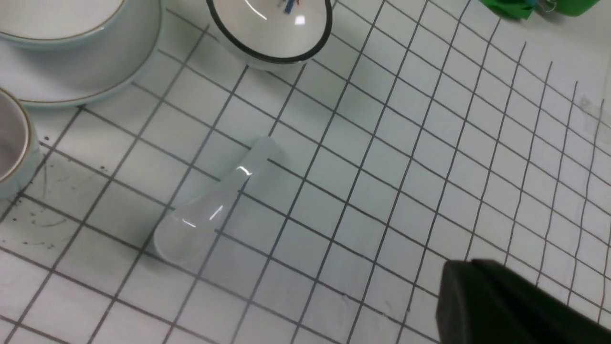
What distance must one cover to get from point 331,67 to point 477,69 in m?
0.199

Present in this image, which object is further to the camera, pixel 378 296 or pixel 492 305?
pixel 378 296

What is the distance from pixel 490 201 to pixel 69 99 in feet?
1.413

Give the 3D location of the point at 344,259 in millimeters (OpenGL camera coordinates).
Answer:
(29, -75, -410)

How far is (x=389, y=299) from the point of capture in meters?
0.417

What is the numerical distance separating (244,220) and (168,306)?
92 millimetres

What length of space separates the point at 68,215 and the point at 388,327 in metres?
0.292

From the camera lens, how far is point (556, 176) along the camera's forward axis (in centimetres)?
54.4

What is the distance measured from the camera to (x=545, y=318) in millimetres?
87

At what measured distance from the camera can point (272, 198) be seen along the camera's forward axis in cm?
39.8

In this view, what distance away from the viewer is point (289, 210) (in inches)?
15.80

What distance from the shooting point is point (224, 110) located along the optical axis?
1.316ft

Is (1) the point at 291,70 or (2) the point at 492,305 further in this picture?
(1) the point at 291,70

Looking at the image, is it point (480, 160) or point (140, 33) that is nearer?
point (140, 33)

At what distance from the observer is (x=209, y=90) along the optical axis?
1.313ft

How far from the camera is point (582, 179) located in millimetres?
560

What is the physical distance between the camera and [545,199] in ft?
1.728

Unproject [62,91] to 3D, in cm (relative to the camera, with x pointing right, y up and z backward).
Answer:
(-19.8, 7.0, -34.4)

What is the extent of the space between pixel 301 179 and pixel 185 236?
118mm

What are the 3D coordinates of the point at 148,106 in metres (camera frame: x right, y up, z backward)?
(-0.143, 0.064, -0.376)

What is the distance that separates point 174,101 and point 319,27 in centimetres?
14.8

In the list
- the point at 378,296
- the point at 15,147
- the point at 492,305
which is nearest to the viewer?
the point at 492,305

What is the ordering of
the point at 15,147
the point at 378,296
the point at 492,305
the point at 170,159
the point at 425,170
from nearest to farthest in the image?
the point at 492,305 < the point at 15,147 < the point at 170,159 < the point at 378,296 < the point at 425,170
